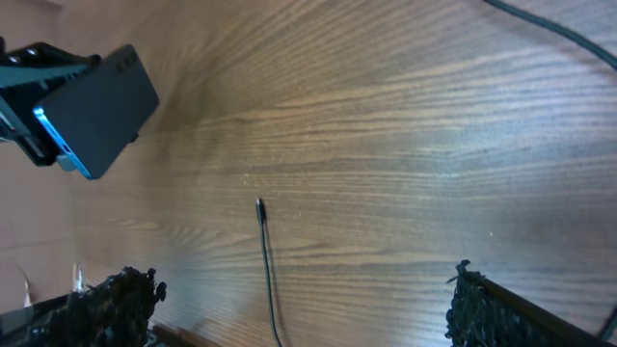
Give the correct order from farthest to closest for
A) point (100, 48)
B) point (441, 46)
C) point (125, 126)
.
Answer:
point (100, 48) > point (125, 126) > point (441, 46)

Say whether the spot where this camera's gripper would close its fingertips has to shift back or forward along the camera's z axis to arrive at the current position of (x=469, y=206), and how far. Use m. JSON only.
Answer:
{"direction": "forward", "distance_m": 0.164}

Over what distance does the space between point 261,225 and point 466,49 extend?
0.290m

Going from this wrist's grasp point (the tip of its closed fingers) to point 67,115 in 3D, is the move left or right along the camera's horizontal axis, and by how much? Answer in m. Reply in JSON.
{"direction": "left", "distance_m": 0.193}

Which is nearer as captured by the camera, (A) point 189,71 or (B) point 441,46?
(B) point 441,46

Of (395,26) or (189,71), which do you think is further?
(189,71)

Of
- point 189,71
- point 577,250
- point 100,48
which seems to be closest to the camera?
point 577,250

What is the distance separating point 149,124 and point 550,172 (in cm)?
58.0

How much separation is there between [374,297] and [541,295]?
0.140m

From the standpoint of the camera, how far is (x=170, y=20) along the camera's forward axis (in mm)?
509

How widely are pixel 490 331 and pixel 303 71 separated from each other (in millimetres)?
318

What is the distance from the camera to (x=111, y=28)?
64.1 centimetres

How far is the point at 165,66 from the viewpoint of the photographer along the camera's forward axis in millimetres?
525

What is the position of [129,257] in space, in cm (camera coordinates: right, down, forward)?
(-37.1, 18.2, 65.4)

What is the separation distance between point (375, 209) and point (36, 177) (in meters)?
0.909

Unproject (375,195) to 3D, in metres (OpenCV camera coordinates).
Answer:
(0.069, 0.023, 0.309)

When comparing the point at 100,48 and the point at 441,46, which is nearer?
the point at 441,46

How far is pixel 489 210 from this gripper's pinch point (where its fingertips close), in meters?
0.215

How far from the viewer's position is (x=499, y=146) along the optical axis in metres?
0.243

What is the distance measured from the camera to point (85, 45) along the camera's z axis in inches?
28.68

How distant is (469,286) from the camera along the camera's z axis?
87 millimetres

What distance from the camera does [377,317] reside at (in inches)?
12.43

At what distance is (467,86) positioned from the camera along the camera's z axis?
0.255 metres

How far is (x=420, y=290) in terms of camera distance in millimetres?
287

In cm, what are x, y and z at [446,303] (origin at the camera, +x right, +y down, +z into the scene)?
(12.4, 11.6, 27.4)

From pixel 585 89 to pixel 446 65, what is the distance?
0.094 m

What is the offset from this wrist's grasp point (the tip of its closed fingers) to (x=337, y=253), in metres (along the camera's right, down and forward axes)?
(0.035, 0.054, 0.245)
